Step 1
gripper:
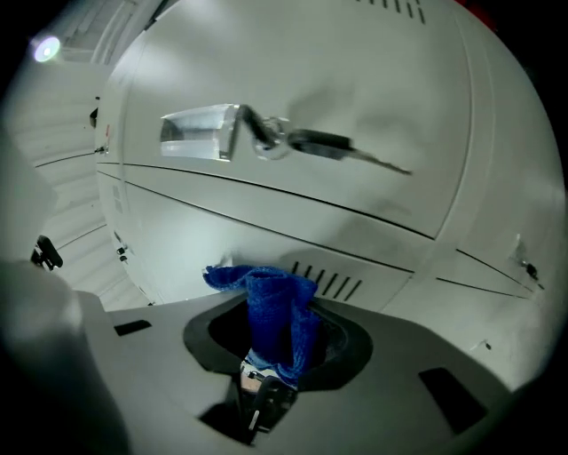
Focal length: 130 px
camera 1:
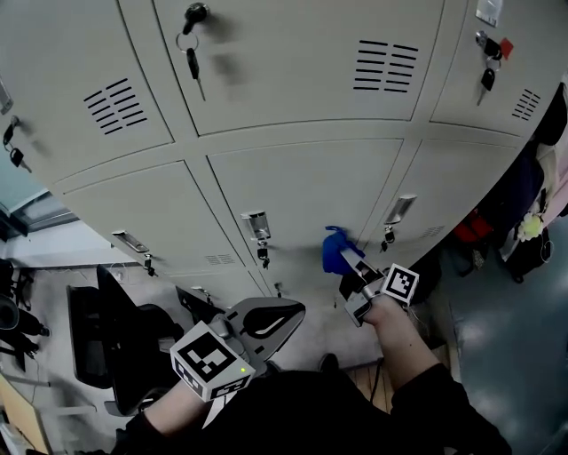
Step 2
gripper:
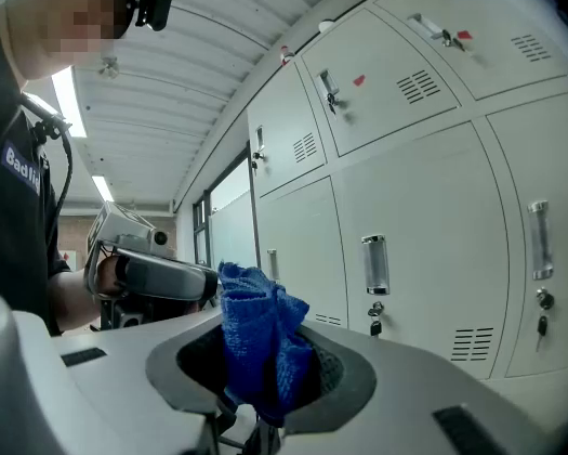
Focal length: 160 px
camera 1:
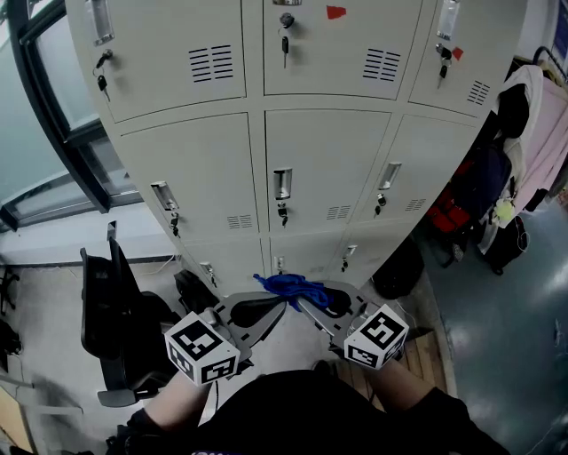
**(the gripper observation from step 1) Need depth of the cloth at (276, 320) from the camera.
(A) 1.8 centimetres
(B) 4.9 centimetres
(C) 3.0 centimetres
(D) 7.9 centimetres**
(D) 7.9 centimetres

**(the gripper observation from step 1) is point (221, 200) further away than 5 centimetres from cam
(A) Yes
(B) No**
(A) Yes

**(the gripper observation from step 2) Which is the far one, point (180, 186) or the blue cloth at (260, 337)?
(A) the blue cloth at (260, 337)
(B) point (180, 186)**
(B) point (180, 186)

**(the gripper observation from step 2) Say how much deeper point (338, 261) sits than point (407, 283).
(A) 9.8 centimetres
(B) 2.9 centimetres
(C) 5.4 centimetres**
(A) 9.8 centimetres

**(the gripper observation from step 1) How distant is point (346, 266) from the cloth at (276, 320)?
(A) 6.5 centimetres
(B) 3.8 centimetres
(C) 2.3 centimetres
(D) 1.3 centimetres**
(A) 6.5 centimetres

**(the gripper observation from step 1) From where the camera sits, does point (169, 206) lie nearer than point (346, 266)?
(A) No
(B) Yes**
(A) No

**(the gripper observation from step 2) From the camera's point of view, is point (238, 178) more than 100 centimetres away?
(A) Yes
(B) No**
(A) Yes

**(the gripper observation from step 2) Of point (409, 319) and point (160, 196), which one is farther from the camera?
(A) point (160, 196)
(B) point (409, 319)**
(A) point (160, 196)

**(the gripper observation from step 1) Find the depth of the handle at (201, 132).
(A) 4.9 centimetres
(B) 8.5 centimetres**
(B) 8.5 centimetres

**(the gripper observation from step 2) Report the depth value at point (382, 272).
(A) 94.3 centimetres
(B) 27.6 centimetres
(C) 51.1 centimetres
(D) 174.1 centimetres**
(B) 27.6 centimetres

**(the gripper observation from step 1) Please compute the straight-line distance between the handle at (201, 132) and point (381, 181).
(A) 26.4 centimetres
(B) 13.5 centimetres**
(B) 13.5 centimetres

